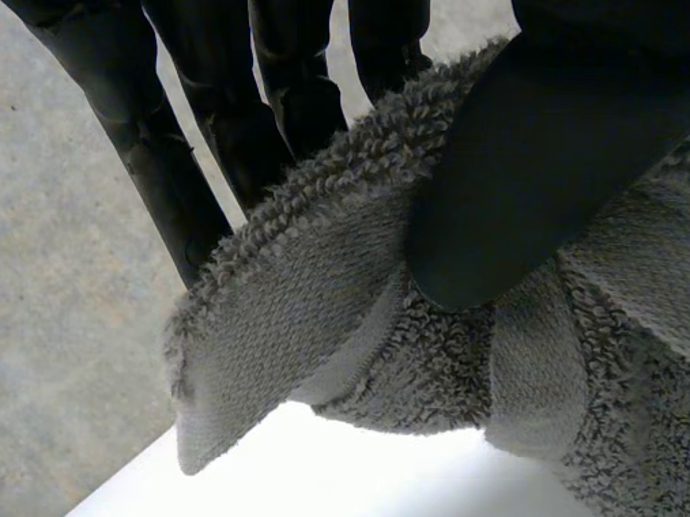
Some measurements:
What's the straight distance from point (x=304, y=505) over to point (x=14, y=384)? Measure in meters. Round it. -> The distance is about 0.42 meters.
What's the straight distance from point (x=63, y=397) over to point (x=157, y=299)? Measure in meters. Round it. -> The distance is about 0.15 meters.
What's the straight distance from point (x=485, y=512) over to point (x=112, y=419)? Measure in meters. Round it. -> The distance is about 0.52 meters.
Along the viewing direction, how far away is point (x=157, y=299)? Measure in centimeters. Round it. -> Close to 63 centimeters.
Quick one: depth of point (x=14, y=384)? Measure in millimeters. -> Estimated at 595 millimeters.
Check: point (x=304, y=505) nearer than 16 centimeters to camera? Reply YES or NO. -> NO.
